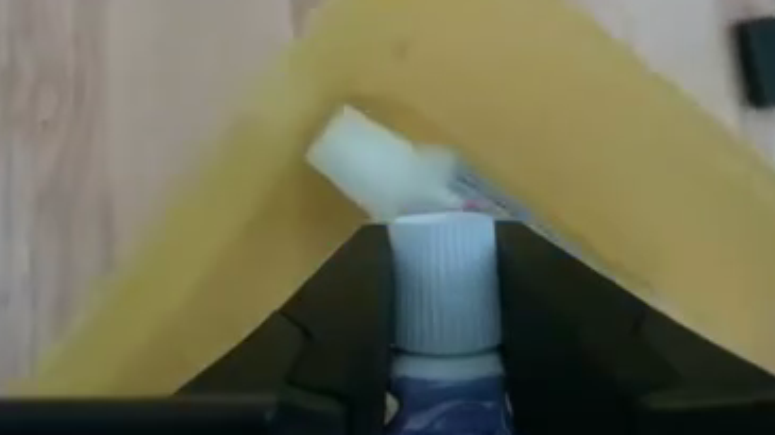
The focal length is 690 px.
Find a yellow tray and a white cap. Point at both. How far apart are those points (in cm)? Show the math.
Yellow tray: pixel (446, 43), depth ≈ 17.9 cm
White cap: pixel (446, 287), depth ≈ 9.1 cm
Gap in the image plane ≈ 4.3 cm
Depth gap = 17.9 - 9.1 = 8.8 cm
Total distance = sqrt(gap in the image plane^2 + depth gap^2) = sqrt(4.3^2 + 8.8^2) = 9.8 cm
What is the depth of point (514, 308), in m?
0.087
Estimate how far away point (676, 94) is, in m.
0.189
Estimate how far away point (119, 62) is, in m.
0.162
